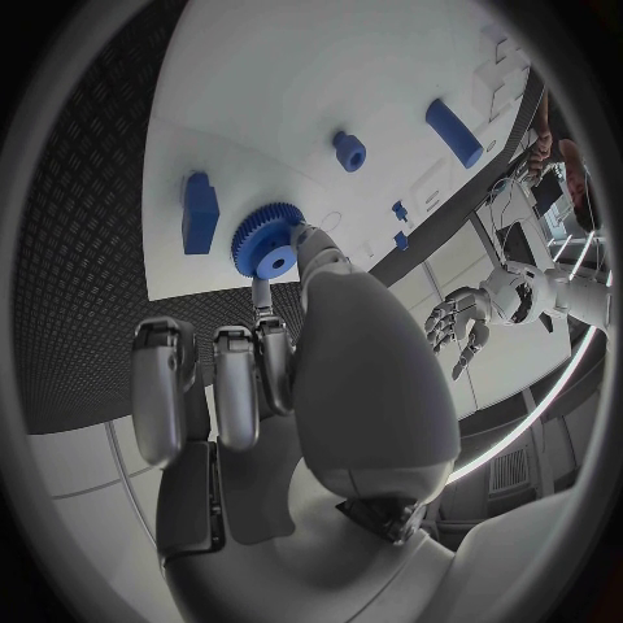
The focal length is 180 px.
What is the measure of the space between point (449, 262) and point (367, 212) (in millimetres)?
1464

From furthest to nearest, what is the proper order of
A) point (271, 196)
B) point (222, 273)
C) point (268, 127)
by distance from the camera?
point (222, 273) > point (271, 196) > point (268, 127)

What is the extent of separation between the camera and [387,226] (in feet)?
0.77

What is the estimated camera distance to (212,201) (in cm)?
6.3

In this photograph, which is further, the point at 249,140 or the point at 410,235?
the point at 410,235

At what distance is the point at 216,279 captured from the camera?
14.6 centimetres

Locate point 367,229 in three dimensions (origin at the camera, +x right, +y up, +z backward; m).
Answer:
(0.080, 0.086, -0.211)

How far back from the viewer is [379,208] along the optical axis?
0.18m

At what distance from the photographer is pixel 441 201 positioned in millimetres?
245

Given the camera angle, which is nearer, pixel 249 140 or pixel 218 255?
pixel 249 140

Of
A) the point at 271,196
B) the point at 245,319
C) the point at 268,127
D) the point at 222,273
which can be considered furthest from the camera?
the point at 245,319

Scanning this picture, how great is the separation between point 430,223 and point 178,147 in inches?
19.28

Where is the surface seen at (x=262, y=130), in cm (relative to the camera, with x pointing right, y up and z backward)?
(-2.1, 6.9, -6.5)

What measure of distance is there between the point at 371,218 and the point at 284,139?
0.494ft

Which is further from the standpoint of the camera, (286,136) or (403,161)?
(403,161)

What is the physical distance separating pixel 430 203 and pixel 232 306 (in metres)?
0.32

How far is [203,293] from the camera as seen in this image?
0.16m

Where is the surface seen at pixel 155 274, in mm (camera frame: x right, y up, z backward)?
(-109, 21, -98)

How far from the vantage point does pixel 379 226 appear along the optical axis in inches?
8.70

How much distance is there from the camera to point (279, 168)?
0.09 meters

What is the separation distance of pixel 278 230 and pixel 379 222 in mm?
160

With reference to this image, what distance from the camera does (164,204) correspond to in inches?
2.64
